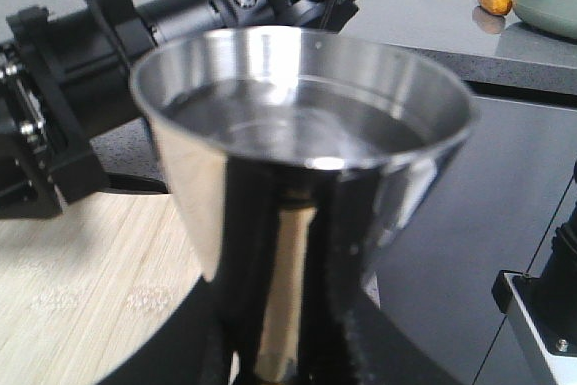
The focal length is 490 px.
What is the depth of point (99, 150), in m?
0.374
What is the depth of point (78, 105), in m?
0.233
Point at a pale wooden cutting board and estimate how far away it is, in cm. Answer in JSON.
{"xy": [62, 296], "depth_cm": 22.6}
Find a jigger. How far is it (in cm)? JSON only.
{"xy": [304, 141], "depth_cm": 11.3}
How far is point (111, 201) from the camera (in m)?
0.290
